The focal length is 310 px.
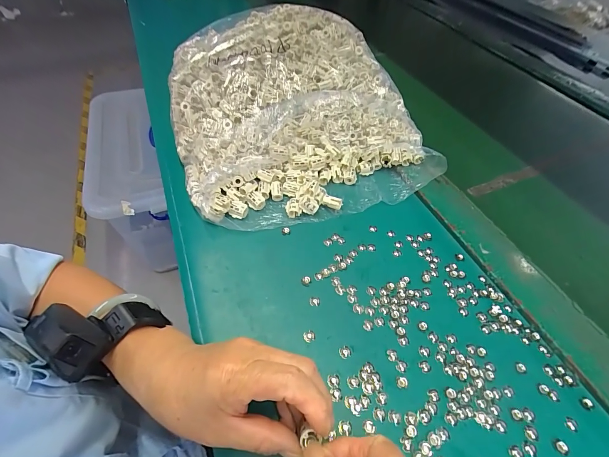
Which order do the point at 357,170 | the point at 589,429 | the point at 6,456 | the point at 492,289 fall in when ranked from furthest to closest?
the point at 357,170, the point at 492,289, the point at 589,429, the point at 6,456

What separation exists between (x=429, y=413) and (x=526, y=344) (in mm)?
124

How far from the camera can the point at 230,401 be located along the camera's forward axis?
0.185 metres

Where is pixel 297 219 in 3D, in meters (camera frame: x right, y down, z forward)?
(-0.009, -0.011, 0.368)

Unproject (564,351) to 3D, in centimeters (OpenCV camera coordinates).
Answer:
(23.8, 11.2, 28.4)

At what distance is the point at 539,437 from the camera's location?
246 mm

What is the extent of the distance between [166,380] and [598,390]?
0.350m

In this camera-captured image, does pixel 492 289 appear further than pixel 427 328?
Yes

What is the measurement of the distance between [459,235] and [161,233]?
39.41 inches

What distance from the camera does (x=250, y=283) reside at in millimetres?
315

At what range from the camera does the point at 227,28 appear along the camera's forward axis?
0.539 m

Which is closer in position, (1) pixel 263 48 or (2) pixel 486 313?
(2) pixel 486 313

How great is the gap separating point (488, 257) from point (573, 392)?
134mm

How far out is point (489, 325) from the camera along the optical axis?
302 millimetres

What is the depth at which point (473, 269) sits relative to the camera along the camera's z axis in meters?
0.339

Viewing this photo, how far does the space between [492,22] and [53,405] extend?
1075mm

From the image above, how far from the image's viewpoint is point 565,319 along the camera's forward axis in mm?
304

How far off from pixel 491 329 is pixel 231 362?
25.1 centimetres

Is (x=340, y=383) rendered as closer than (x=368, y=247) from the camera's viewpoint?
Yes

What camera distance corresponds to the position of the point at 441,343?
0.289 meters

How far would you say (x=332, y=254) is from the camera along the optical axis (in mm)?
343

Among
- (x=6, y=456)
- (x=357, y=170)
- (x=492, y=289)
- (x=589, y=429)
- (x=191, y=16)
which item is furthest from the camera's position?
(x=191, y=16)

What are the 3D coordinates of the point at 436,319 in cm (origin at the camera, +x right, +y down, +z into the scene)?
(12.9, 8.8, 30.3)
